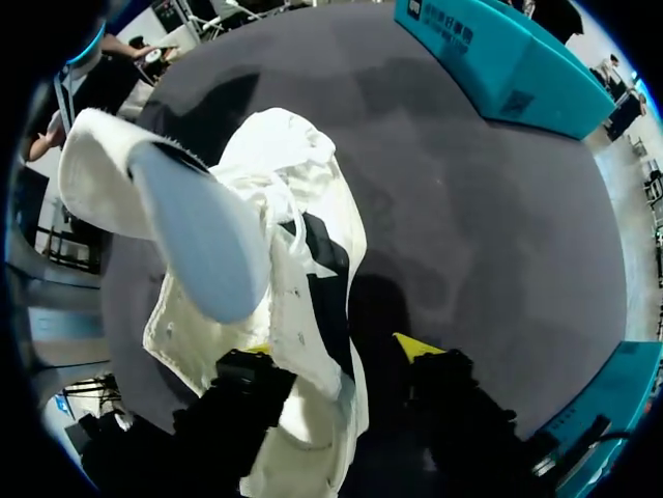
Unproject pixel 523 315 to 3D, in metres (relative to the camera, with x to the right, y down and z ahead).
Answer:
(0.173, 0.059, 0.154)

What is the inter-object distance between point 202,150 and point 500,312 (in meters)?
0.373

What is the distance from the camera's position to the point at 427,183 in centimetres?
18.1

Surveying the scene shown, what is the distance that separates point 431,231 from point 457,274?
42 mm

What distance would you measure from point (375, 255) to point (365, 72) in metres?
0.245

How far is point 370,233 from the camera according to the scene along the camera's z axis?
0.176 metres

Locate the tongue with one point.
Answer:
[196, 232]

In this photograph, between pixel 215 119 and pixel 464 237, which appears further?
pixel 215 119

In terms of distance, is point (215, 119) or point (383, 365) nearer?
point (383, 365)

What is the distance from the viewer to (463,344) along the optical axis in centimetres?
15.6

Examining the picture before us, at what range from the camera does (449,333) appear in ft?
0.522

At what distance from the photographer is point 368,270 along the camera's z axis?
172mm

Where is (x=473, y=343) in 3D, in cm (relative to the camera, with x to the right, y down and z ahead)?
(11.2, 7.7, 15.5)

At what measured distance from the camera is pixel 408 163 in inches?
7.30

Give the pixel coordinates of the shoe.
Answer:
[300, 269]

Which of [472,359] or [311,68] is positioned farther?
[311,68]

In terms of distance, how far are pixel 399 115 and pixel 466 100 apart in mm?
112

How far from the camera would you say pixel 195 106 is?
231mm

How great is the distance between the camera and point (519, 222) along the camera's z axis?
0.169 meters
